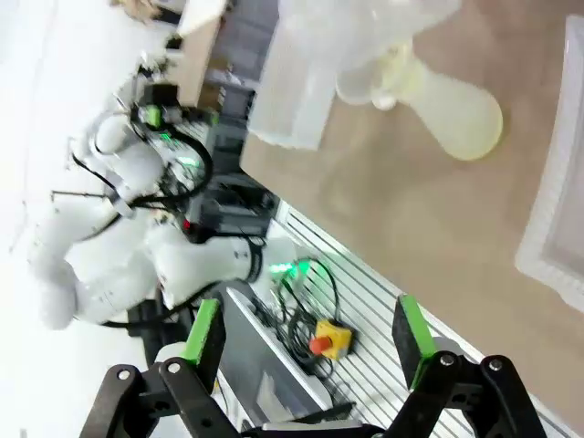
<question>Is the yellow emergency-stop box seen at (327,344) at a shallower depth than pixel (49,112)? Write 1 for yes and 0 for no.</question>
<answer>1</answer>
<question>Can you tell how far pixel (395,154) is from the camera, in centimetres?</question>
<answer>51.3 cm</answer>
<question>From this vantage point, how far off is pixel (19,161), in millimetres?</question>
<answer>2654 mm</answer>
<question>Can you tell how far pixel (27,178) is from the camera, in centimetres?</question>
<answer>278.1 cm</answer>
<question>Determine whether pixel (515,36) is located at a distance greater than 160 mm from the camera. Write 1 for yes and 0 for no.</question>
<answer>1</answer>
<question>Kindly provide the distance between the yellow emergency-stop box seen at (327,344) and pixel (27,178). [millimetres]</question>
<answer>3732 mm</answer>
